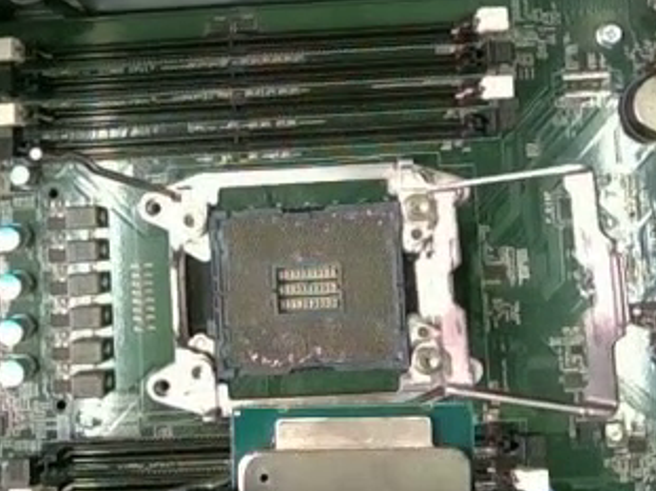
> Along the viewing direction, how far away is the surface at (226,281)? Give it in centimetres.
26 cm.
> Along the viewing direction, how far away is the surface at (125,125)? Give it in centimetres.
26 cm.
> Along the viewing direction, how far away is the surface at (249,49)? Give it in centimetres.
26 cm.
